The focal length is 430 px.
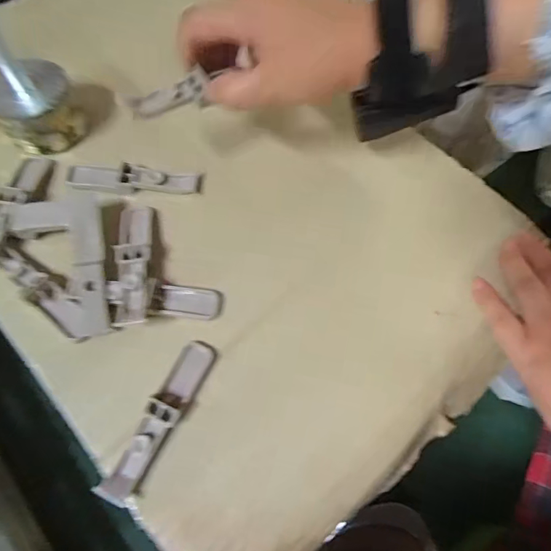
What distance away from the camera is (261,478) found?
25.6cm

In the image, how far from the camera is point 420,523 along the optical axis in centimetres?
46.8

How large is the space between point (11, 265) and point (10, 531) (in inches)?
13.11

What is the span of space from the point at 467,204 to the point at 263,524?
26.9cm

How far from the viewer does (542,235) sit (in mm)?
333

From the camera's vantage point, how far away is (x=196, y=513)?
0.248 m

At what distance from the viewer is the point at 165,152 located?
0.356 m

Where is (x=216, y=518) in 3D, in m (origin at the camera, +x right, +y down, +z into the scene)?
(-0.034, 0.139, 0.249)

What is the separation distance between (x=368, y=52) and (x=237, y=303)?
177mm

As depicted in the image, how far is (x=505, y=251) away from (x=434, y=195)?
0.067 metres

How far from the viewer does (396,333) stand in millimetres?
302

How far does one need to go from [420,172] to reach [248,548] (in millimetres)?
291

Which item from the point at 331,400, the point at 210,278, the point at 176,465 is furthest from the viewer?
the point at 210,278

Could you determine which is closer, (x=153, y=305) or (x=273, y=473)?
(x=273, y=473)

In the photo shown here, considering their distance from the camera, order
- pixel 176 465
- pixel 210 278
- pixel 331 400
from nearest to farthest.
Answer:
pixel 176 465 < pixel 331 400 < pixel 210 278

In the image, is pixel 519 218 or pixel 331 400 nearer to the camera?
pixel 331 400

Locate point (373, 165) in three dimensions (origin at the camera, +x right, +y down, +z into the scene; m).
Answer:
(0.079, -0.089, 0.350)

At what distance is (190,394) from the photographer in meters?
0.274

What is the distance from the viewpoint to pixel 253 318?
0.305 meters

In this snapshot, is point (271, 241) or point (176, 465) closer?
point (176, 465)

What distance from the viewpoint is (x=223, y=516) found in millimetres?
249

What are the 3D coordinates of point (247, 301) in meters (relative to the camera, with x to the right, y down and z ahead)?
(-0.020, 0.019, 0.309)

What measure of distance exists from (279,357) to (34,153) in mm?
255
